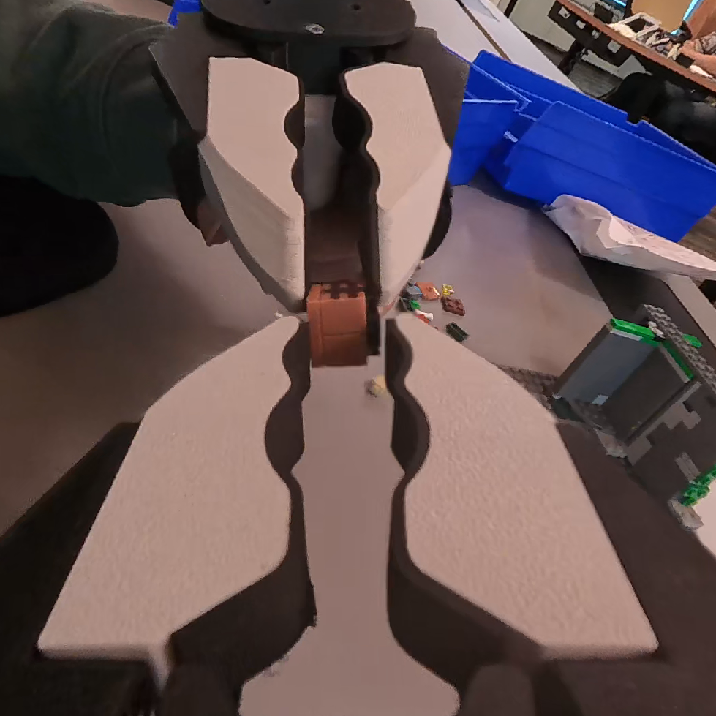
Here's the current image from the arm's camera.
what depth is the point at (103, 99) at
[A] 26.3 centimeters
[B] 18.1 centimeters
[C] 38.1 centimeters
A
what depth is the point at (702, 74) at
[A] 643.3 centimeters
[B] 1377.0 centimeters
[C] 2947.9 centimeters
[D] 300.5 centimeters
D
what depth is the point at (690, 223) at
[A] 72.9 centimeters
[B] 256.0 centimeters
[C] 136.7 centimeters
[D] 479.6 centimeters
A
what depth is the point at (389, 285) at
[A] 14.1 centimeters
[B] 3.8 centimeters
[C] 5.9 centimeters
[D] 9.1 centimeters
A
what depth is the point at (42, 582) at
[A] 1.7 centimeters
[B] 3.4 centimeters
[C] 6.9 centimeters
C
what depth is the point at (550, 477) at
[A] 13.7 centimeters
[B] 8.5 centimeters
B
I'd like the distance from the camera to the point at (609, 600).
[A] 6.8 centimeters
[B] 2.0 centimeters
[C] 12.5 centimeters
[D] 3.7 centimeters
A
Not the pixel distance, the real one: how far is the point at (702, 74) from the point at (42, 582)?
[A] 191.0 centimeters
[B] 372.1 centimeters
B
